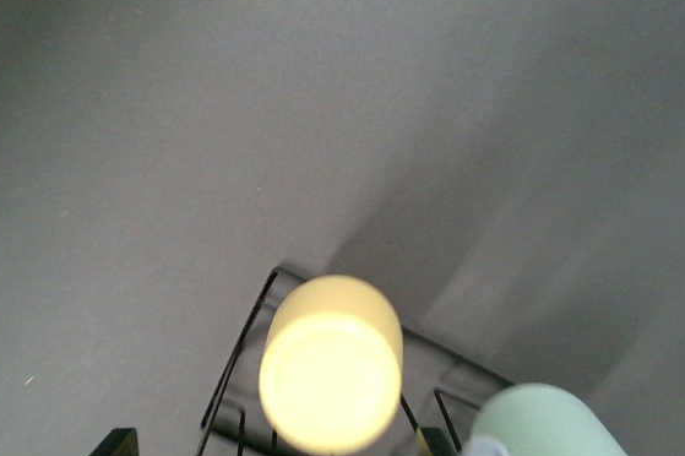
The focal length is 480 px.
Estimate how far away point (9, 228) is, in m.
0.326
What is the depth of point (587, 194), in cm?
32.5
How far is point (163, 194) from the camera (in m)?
0.323
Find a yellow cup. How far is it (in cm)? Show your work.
Location: (330, 379)
Endpoints: (261, 363), (401, 368)
Span in the image = √((401 - 261)² + (368 - 363)²) = 140 px
Actual span ≈ 5.6 cm
Depth = focal length × actual span / span in the image = 480 × 5.6 / 140 = 19.2 cm
